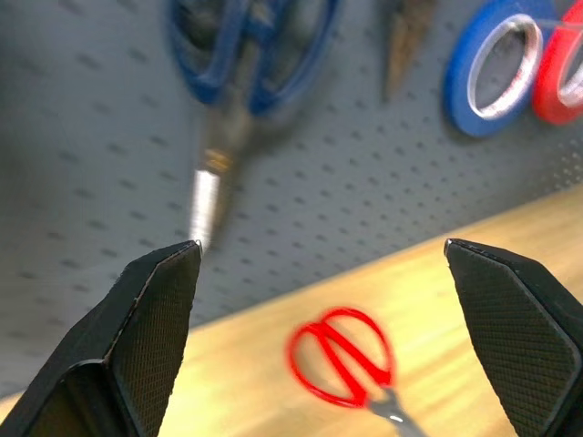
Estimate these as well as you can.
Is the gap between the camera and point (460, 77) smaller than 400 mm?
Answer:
Yep
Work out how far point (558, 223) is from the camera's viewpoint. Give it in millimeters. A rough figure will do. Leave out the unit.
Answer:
436
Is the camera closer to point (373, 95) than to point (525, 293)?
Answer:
Nope
